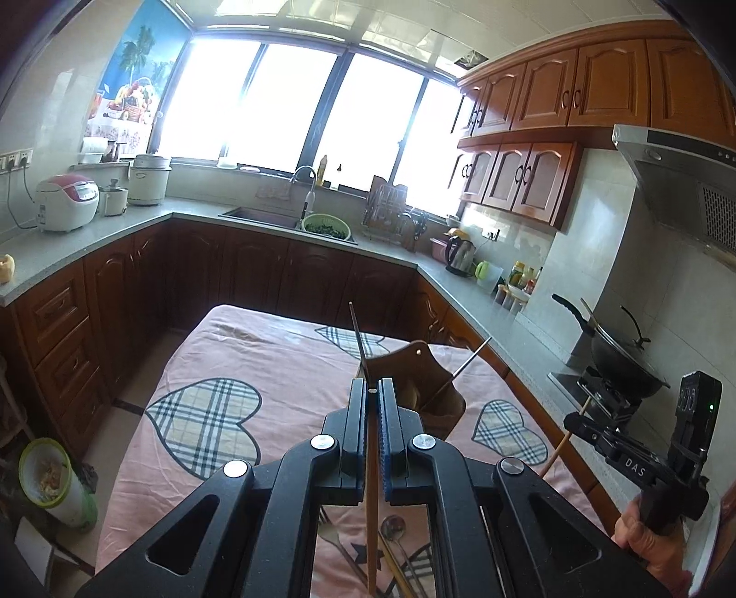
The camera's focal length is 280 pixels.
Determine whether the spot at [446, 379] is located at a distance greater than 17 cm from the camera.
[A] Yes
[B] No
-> [A] Yes
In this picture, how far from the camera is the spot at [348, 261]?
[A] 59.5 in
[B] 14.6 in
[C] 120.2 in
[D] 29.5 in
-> [A] 59.5 in
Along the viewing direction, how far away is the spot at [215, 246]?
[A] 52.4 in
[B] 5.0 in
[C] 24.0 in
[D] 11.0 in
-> [A] 52.4 in
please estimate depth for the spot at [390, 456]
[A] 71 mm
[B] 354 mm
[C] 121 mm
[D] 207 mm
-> [A] 71 mm
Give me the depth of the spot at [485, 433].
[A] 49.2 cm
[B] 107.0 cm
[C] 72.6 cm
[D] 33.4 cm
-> [A] 49.2 cm
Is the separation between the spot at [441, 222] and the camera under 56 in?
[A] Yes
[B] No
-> [B] No
